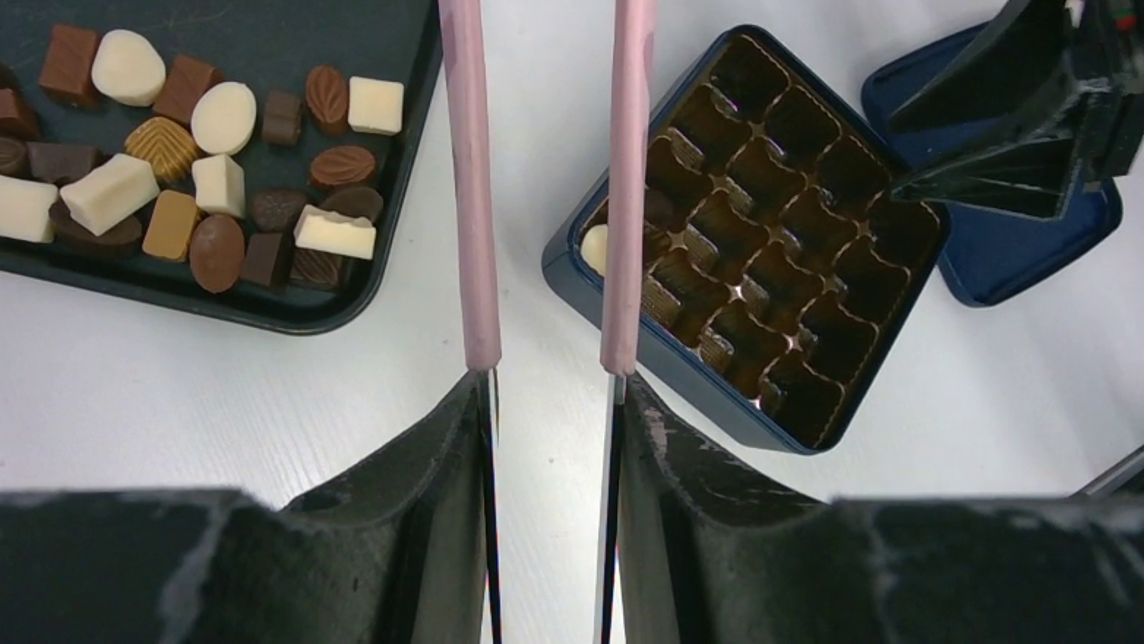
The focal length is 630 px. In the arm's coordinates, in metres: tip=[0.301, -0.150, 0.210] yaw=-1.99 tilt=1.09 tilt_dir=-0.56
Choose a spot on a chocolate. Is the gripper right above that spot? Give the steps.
Chocolate: pixel (66, 84)
Where the gripper would land: (463, 396)
Offset right in the image ≈ -0.191 m
Offset up in the image ≈ 0.145 m
Image right, in the arm's axes = (cos(yaw), sin(yaw)) = (cos(-1.99), sin(-1.99)) = (-0.407, -0.913)
Image up, in the arm's axes = (-sin(yaw), cos(yaw)) = (0.913, -0.407)
Move = offset right * image right + offset up * image up = -0.191 * (-0.407, -0.913) + 0.145 * (0.913, -0.407) = (0.210, 0.115) m
Goal = tip + move = (0.301, -0.150) + (0.210, 0.115) = (0.511, -0.035) m
Distance to move = sqrt(0.210^2 + 0.115^2) = 0.239 m
Lined up (within 0.02 m)? 0.239 >= 0.02, so no
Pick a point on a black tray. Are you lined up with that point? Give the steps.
Black tray: pixel (274, 8)
Where the gripper would land: (463, 396)
Offset right in the image ≈ -0.108 m
Offset up in the image ≈ 0.208 m
Image right, in the arm's axes = (cos(yaw), sin(yaw)) = (cos(-1.99), sin(-1.99)) = (-0.407, -0.913)
Image up, in the arm's axes = (-sin(yaw), cos(yaw)) = (0.913, -0.407)
Move = offset right * image right + offset up * image up = -0.108 * (-0.407, -0.913) + 0.208 * (0.913, -0.407) = (0.234, 0.014) m
Goal = tip + move = (0.301, -0.150) + (0.234, 0.014) = (0.535, -0.136) m
Distance to move = sqrt(0.234^2 + 0.014^2) = 0.234 m
Lined up (within 0.02 m)? 0.234 >= 0.02, so no
